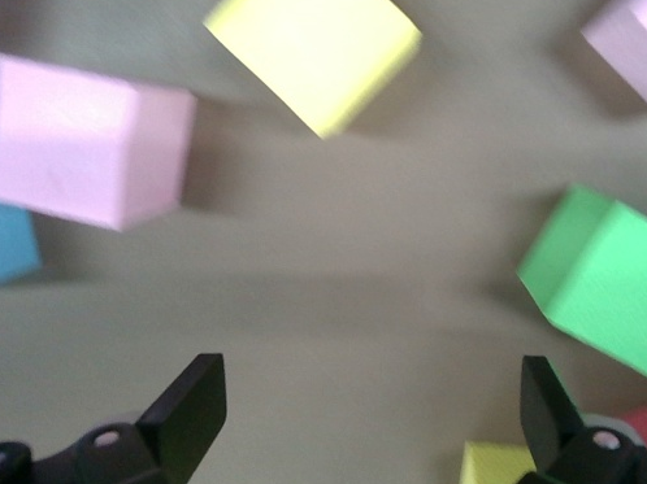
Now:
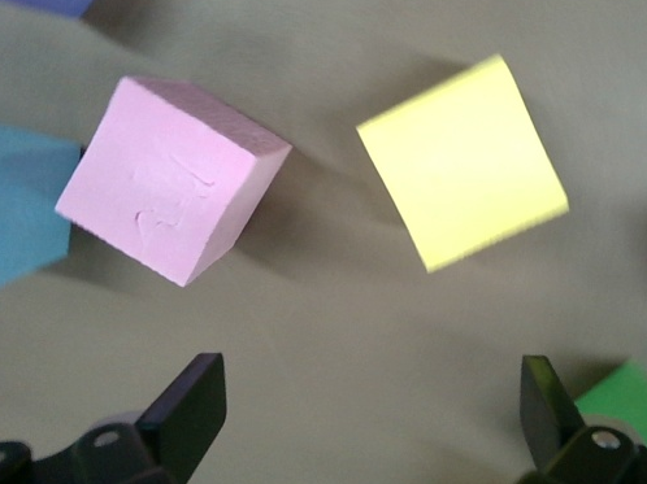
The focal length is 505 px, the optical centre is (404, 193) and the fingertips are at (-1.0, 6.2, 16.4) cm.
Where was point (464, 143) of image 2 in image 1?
[303, 5]
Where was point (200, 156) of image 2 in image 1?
[87, 105]
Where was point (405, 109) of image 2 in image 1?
out of view
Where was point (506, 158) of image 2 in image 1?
[345, 7]
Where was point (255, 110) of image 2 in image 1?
[148, 72]
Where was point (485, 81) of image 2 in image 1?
out of view
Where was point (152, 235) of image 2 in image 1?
[69, 185]
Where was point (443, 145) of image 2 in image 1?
[285, 14]
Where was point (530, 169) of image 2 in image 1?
[370, 8]
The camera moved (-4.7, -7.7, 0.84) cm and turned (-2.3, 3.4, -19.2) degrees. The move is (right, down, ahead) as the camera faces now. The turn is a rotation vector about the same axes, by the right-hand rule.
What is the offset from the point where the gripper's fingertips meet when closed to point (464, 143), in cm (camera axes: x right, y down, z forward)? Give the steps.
In image 1: (303, 5)
Lens distortion: small
With the camera's turn undone = (303, 5) rotated by (2.3, -3.4, 19.2) degrees = (343, -49)
Parallax in y = -49 - 143 = -192 px
Pixels from centre = -49 - 193 = -242 px
Depth = (focal length · move down - pixels from centre · move ahead) / parallax = (505 · (-7.7) - (-242) · 0.84) / (-192) = (-3888.5 - (-203.28)) / (-192) = -3685.22 / (-192) = 19.2 cm
Right of the camera = (x - centre x) · depth / focal length = (464 - 404) · 19.2 / 505 = 2.3 cm
Down from the camera = (y - centre y) · depth / focal length = (143 - 193) · 19.2 / 505 = -1.9 cm
From the fingertips = (right, down, depth) - fingertips = (2.3, -1.9, 19.2) - (-1.0, 6.2, 16.4) = (3.3, -8.1, 2.8) cm
Between the fingers? no
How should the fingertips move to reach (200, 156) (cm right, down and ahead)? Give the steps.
In image 1: (87, 105)
Lens distortion: small
With the camera's turn undone = (87, 105) rotated by (2.3, -3.4, 19.2) degrees = (93, -29)
Parallax in y = -29 - 156 = -185 px
Pixels from centre = -29 - 193 = -222 px
Depth = (focal length · move down - pixels from centre · move ahead) / parallax = (505 · (-7.7) - (-222) · 0.84) / (-185) = (-3888.5 - (-186.48)) / (-185) = -3702.02 / (-185) = 20.0 cm
Right of the camera = (x - centre x) · depth / focal length = (200 - 404) · 20.0 / 505 = -8.1 cm
Down from the camera = (y - centre y) · depth / focal length = (156 - 193) · 20.0 / 505 = -1.5 cm
From the fingertips = (right, down, depth) - fingertips = (-8.1, -1.5, 20.0) - (-1.0, 6.2, 16.4) = (-7.1, -7.7, 3.6) cm
Between the fingers? no
